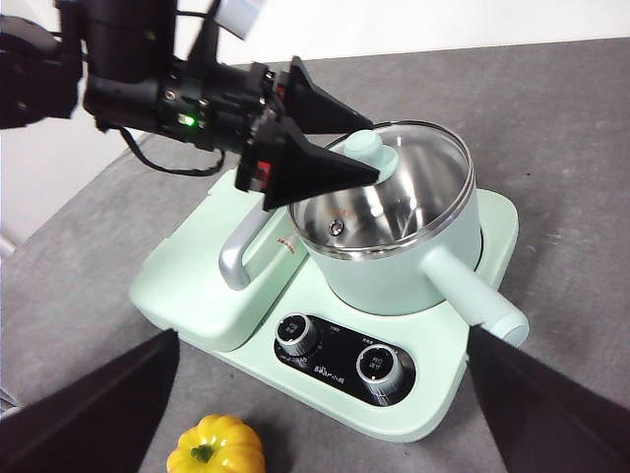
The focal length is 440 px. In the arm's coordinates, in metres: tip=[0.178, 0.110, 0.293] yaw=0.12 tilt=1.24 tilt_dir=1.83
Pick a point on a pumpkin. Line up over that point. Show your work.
Pumpkin: at (217, 445)
Where the gripper would land: below the image
Offset right in the image ≈ -0.181 m
Offset up in the image ≈ 0.086 m
Image right, in the arm's axes = (cos(yaw), sin(yaw)) = (cos(0.12), sin(0.12)) = (0.993, 0.120)
Image up, in the arm's axes = (-sin(yaw), cos(yaw)) = (-0.120, 0.993)
Move = offset right * image right + offset up * image up = -0.181 * (0.993, 0.120) + 0.086 * (-0.120, 0.993) = (-0.190, 0.064) m
New position = tip + move = (0.178, 0.110) + (-0.190, 0.064) = (-0.012, 0.174) m
Distance to move = sqrt((-0.190)^2 + 0.064^2) = 0.200 m
Lined up before the move (within 0.02 m)? 0.200 >= 0.02, so no
